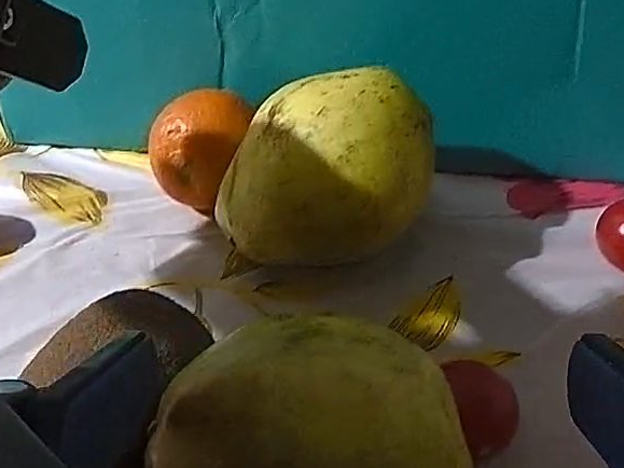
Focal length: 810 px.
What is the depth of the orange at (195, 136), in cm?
27.5
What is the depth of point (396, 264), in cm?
25.7
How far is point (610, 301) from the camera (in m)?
0.240
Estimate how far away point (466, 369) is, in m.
0.199
